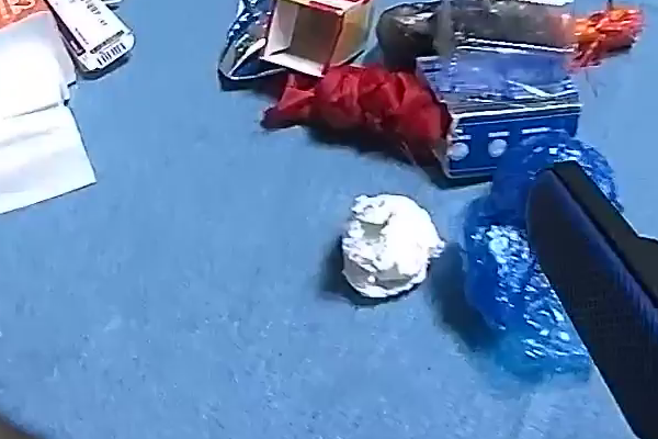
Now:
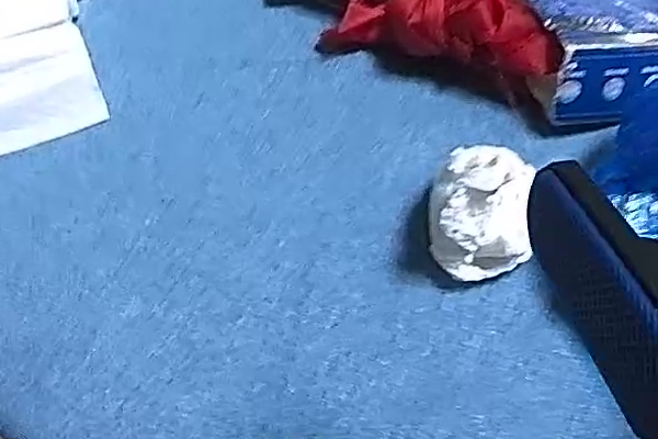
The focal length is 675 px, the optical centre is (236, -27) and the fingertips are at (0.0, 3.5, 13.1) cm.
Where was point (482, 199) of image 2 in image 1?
[376, 231]
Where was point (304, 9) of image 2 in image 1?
[252, 92]
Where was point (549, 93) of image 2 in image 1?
[443, 153]
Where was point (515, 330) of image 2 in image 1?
[413, 335]
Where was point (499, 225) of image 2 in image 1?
[394, 253]
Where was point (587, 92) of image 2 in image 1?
[474, 151]
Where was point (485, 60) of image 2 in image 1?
[391, 129]
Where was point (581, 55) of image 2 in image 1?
[466, 122]
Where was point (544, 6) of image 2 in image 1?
[438, 84]
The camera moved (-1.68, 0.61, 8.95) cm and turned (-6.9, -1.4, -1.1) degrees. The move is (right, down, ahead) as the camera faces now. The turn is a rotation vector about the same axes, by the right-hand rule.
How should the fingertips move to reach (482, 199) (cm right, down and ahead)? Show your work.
Same point in image 1: (376, 231)
Lens distortion: too large to triangulate
Estimated depth: about 22.2 cm
Right of the camera: about 8.9 cm
Down from the camera: about 8.1 cm
Offset = (right, down, depth) - fingertips = (8.9, 8.1, 22.2) - (0.0, 3.5, 13.1) = (8.9, 4.6, 9.1) cm
Is that point where the fingertips would close? no
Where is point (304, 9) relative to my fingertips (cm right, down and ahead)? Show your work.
Same point in image 1: (252, 92)
Lens distortion: small
Without the rotation = (252, 92) rotated by (6.9, 1.4, 1.1) degrees = (267, 10)
Disparity in x = 267 - 304 = -37 px
Pixels from centre = 267 - 236 = 31 px
Depth = (focal length * move right - pixels from centre * move ahead) / disparity = (675 * (-1.68) - 31 * 8.95) / (-37) = (-1134 - 277.45) / (-37) = -1411.45 / (-37) = 38.1 cm
Right of the camera = (x - centre x) * depth / focal length = (304 - 236) * 38.1 / 675 = 3.8 cm
Down from the camera = (y - centre y) * depth / focal length = (9 - (-27)) * 38.1 / 675 = 2.0 cm
Offset = (right, down, depth) - fingertips = (3.8, 2.0, 38.1) - (0.0, 3.5, 13.1) = (3.8, -1.5, 25.0) cm
Is that point where the fingertips would close? no
